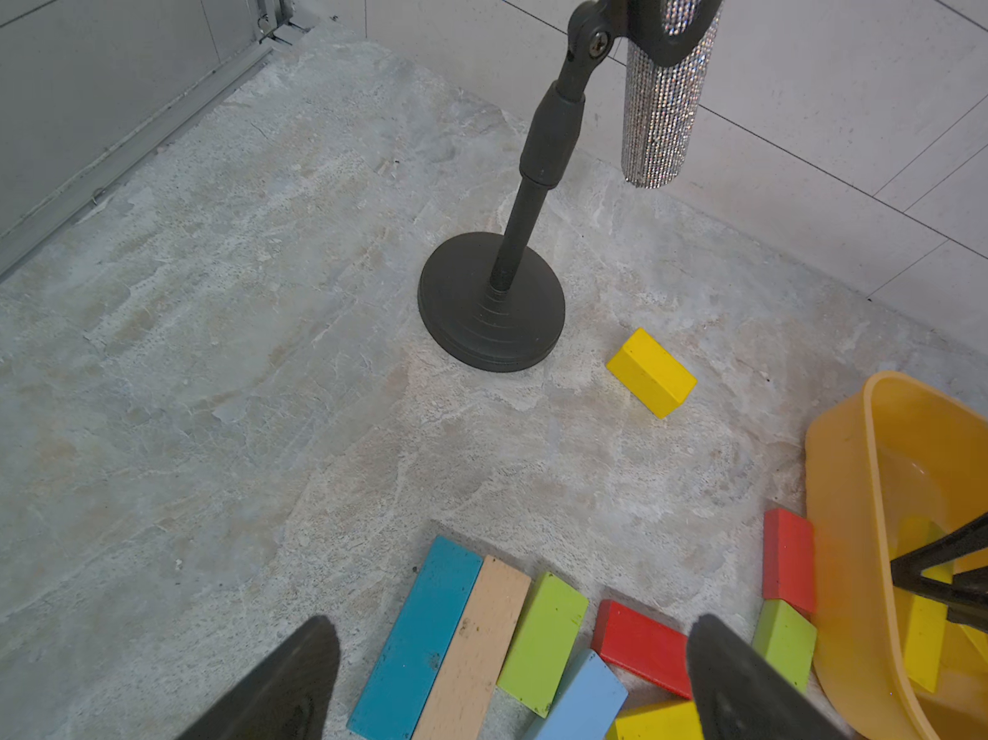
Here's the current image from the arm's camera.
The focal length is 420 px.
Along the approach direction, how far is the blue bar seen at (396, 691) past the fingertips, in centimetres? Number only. 5.1
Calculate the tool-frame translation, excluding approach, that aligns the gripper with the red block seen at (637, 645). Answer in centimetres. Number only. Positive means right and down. [+6.8, +13.4]
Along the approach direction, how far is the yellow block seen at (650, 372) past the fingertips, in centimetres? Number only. 20.7
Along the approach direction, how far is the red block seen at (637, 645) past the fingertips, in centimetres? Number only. 8.4
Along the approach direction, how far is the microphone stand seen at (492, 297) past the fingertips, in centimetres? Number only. 22.6
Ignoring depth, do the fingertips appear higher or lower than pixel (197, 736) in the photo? higher
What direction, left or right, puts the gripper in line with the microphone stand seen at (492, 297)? left
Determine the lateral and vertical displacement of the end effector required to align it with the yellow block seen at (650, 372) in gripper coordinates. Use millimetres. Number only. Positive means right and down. [+96, +35]
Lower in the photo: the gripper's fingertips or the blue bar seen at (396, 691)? the blue bar seen at (396, 691)
